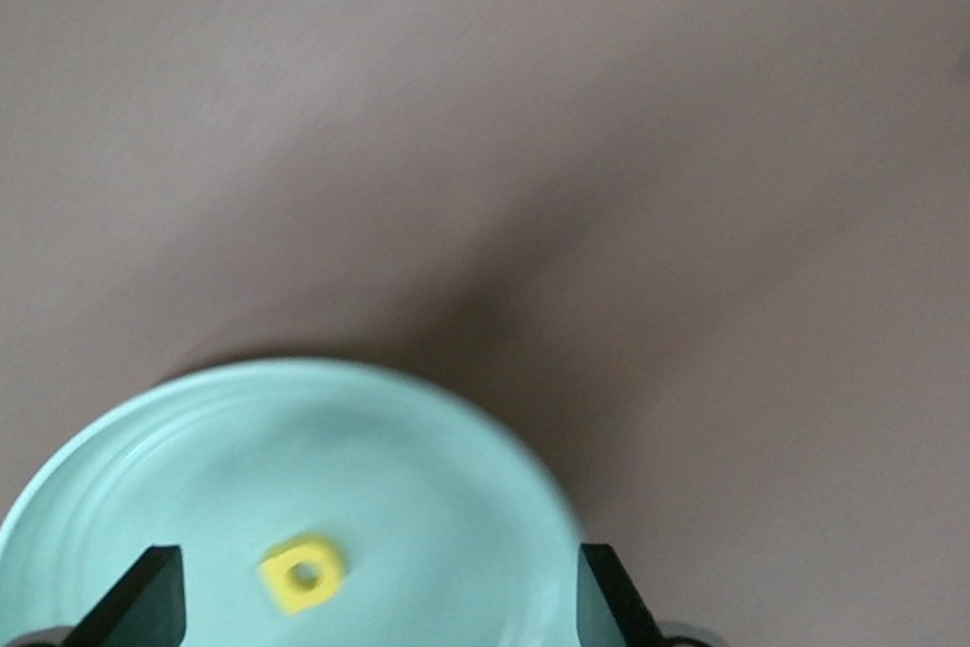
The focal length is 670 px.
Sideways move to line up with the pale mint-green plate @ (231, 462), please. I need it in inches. 2 left
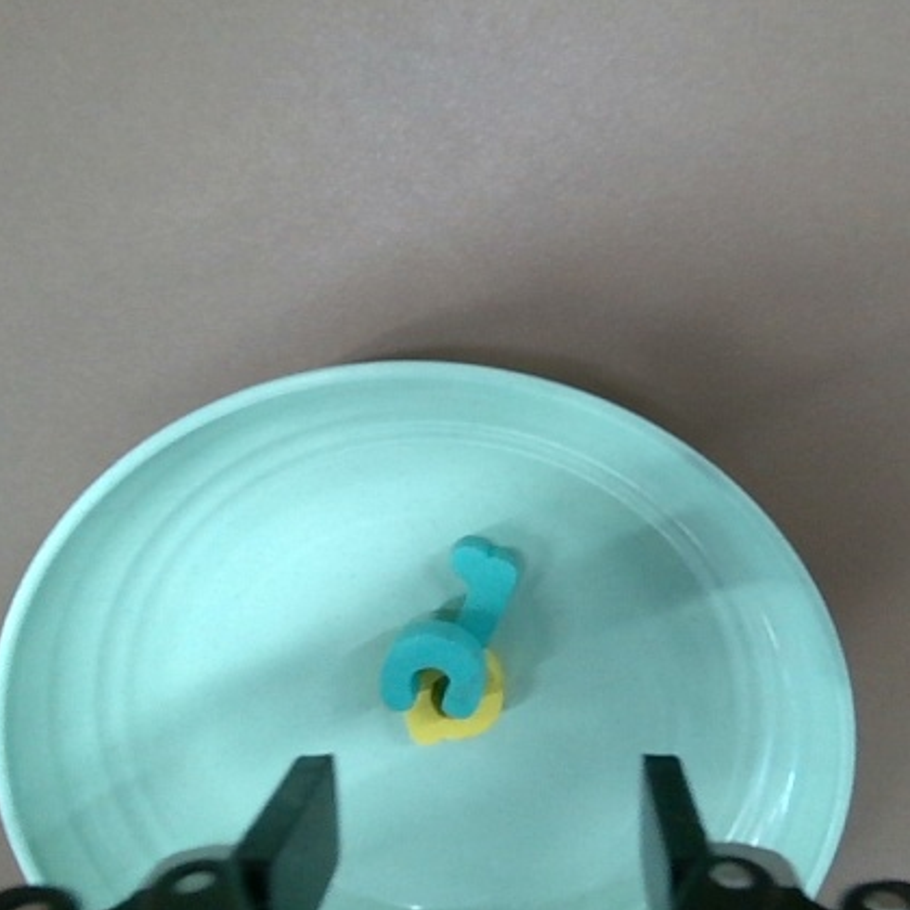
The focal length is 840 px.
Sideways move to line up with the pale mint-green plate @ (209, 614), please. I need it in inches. 3 left
